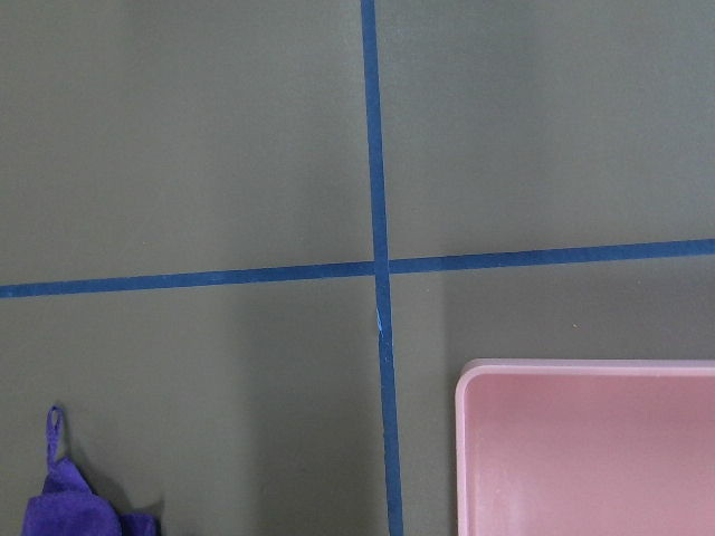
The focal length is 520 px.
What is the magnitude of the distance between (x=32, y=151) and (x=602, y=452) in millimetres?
471

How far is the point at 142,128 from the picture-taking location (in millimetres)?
394

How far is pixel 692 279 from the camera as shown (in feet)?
1.116

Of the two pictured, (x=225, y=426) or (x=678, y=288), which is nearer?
(x=678, y=288)

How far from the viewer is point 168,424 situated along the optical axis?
0.381 metres

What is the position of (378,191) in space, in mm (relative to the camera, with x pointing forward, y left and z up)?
(369, -14, 54)

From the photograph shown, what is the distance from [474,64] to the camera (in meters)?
0.365

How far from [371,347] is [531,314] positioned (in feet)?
0.367

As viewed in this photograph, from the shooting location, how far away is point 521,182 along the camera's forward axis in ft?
1.170

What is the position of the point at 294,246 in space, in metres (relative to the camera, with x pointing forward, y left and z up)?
(0.375, 0.047, 0.015)

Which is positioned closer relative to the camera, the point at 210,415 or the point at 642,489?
the point at 642,489

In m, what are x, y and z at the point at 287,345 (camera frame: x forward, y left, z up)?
(0.372, 0.051, -0.057)

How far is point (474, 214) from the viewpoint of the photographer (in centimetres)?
36.0

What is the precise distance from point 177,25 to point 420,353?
1.009ft

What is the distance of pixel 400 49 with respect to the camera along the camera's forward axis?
372 mm

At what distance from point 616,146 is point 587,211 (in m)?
0.048

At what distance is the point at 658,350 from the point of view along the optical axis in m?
0.340

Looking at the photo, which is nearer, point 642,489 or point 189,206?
point 642,489

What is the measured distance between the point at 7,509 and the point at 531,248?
440 millimetres

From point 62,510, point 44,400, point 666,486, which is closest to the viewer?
point 666,486

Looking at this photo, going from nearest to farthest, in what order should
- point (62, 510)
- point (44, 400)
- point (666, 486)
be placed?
point (666, 486)
point (62, 510)
point (44, 400)

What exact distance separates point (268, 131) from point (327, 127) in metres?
0.044

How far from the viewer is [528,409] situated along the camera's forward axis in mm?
345
